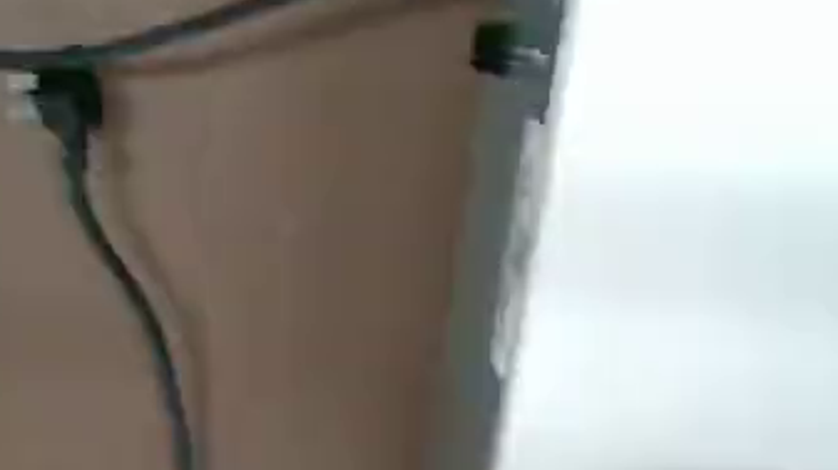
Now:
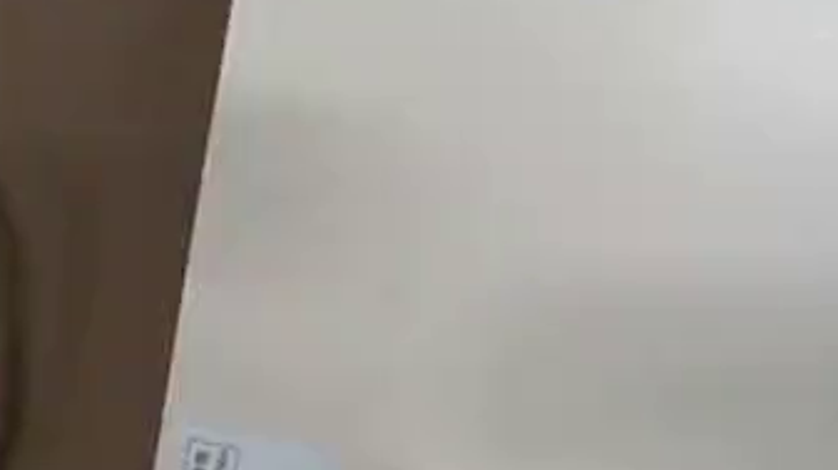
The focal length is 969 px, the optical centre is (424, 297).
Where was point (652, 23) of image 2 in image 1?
[779, 291]
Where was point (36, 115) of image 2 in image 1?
[211, 234]
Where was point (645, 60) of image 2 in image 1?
[775, 311]
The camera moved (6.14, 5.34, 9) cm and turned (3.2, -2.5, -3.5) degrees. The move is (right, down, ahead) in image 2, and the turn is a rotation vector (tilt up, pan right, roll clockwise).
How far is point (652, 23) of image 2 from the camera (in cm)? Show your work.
Match in image 1: (779, 291)
Lens distortion: small
Without the rotation = (779, 291) rotated by (-3.2, 2.5, 3.5) degrees = (826, 369)
Parallax in y = 369 - 23 = 346 px
Pixels from centre = 369 - 297 = 72 px
Depth = (focal length * move down - pixels from centre * move ahead) / parallax = (969 * 5.34 - 72 * 9) / 346 = (5174.46 - 648) / 346 = 4526.46 / 346 = 13.1 cm
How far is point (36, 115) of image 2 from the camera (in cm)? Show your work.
Match in image 1: (211, 234)
Lens distortion: small
Without the rotation = (211, 234) rotated by (-3.2, 2.5, 3.5) degrees = (258, 277)
Parallax in x = 258 - 36 = 222 px
Pixels from centre = 258 - 424 = -166 px
Depth = (focal length * move right - pixels from centre * move ahead) / parallax = (969 * 6.14 - (-166) * 9) / 222 = (5949.66 - (-1494)) / 222 = 7443.66 / 222 = 33.5 cm
